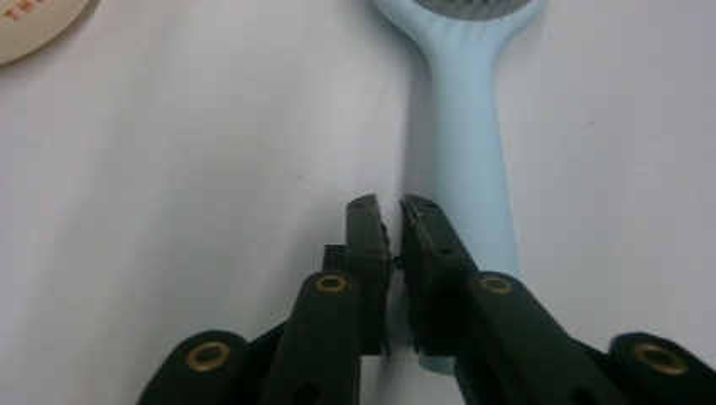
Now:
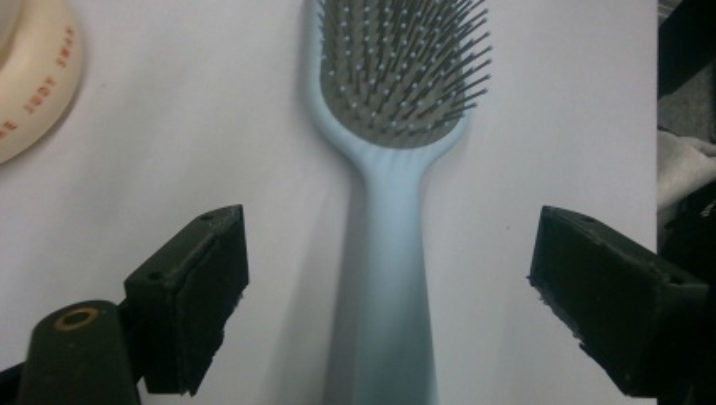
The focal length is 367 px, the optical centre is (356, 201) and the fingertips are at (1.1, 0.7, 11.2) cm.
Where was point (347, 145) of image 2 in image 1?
[409, 19]
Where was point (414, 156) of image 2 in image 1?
[489, 28]
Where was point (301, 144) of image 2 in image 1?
[354, 27]
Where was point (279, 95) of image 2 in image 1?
out of view
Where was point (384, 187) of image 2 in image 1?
[455, 63]
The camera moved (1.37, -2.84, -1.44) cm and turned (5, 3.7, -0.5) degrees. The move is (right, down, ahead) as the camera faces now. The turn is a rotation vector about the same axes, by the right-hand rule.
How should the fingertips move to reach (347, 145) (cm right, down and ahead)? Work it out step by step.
Same point in image 1: (409, 19)
Lens distortion: small
With the camera's turn undone = (409, 19) rotated by (-5, -3.7, 0.5) degrees = (385, 59)
Parallax in y = 59 - 145 = -86 px
Pixels from centre = 59 - 201 = -142 px
Depth = (focal length * move down - pixels from centre * move ahead) / parallax = (367 * (-2.84) - (-142) * (-1.44)) / (-86) = (-1042.28 - 204.48) / (-86) = -1246.76 / (-86) = 14.5 cm
Right of the camera = (x - centre x) * depth / focal length = (347 - 356) * 14.5 / 367 = -0.4 cm
Down from the camera = (y - centre y) * depth / focal length = (145 - 201) * 14.5 / 367 = -2.2 cm
Offset = (right, down, depth) - fingertips = (-0.4, -2.2, 14.5) - (1.1, 0.7, 11.2) = (-1.5, -2.9, 3.3) cm
Would the fingertips close on that exact spot? no
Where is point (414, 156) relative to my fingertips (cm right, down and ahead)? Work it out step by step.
Same point in image 1: (489, 28)
Lens distortion: small
With the camera's turn undone = (489, 28) rotated by (-5, -3.7, 0.5) degrees = (460, 70)
Parallax in y = 70 - 156 = -86 px
Pixels from centre = 70 - 201 = -131 px
Depth = (focal length * move down - pixels from centre * move ahead) / parallax = (367 * (-2.84) - (-131) * (-1.44)) / (-86) = (-1042.28 - 188.64) / (-86) = -1230.92 / (-86) = 14.3 cm
Right of the camera = (x - centre x) * depth / focal length = (414 - 356) * 14.3 / 367 = 2.3 cm
Down from the camera = (y - centre y) * depth / focal length = (156 - 201) * 14.3 / 367 = -1.8 cm
Offset = (right, down, depth) - fingertips = (2.3, -1.8, 14.3) - (1.1, 0.7, 11.2) = (1.2, -2.5, 3.1) cm
Would the fingertips close on that exact spot? no
